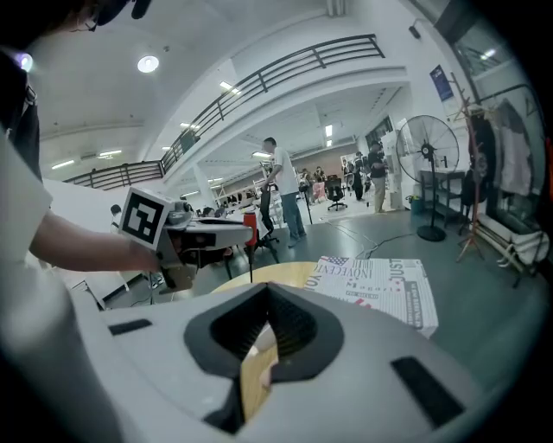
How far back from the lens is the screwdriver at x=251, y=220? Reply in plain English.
Looks like 20.9 centimeters.
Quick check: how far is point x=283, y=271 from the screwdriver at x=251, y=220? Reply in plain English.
My estimate is 33.2 centimeters.
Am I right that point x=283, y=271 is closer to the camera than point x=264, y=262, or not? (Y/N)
Y
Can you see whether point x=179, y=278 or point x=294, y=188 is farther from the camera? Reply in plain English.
Point x=294, y=188 sits farther back.
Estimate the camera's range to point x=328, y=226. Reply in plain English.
About 249.2 centimeters.
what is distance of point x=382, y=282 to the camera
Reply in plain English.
Its depth is about 19.2 centimeters.
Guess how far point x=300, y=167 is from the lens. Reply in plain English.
Point x=300, y=167 sits about 529.6 centimeters away.
